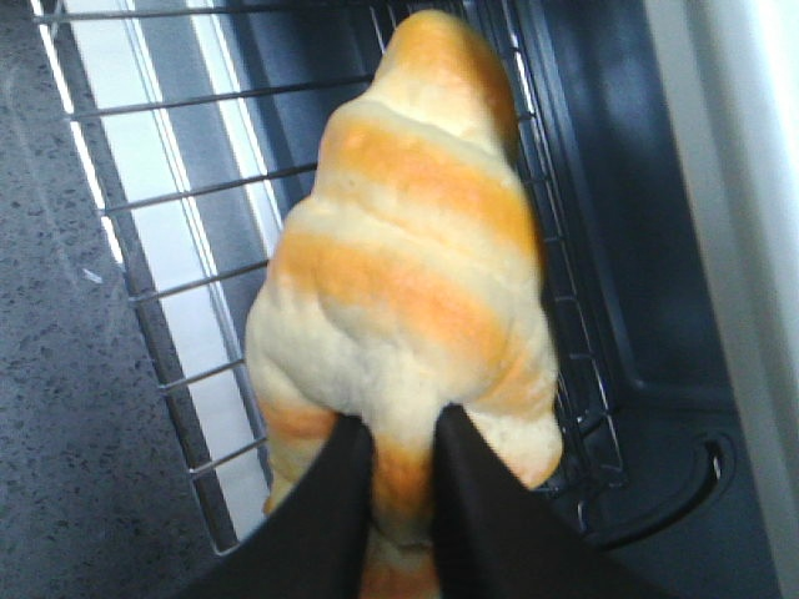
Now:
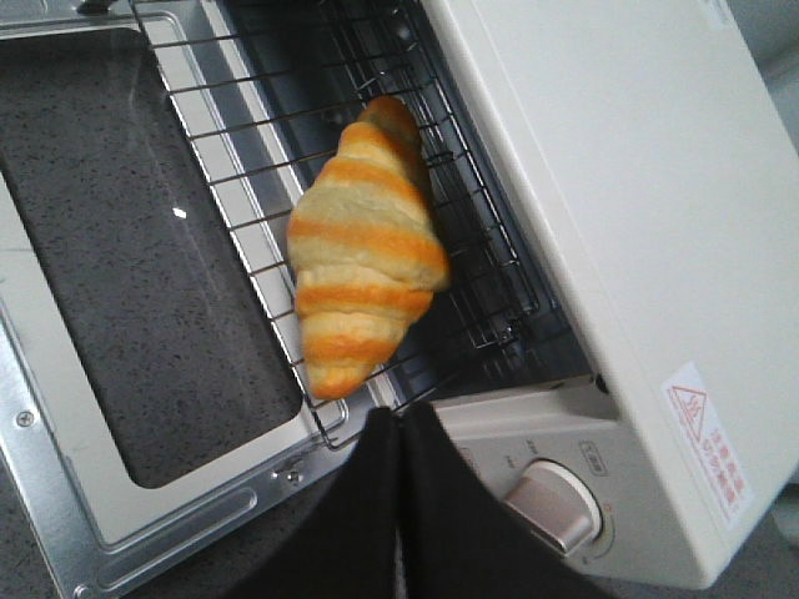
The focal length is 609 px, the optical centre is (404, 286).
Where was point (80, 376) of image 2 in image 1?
out of view
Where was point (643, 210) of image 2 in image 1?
out of view
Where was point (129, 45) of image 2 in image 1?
out of view
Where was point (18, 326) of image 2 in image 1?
out of view
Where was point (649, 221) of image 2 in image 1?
out of view
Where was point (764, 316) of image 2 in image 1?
out of view
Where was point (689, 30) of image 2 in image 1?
out of view
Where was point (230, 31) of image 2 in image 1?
out of view
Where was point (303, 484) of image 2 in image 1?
out of view
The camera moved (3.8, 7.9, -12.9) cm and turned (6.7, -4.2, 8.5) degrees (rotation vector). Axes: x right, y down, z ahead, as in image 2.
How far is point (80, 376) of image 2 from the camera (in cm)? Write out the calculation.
Match in image 1: out of view, so can't triangulate
Depth ≈ 27.2 cm
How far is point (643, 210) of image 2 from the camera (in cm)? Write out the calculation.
Match in image 1: out of view, so can't triangulate
Depth ≈ 25.0 cm
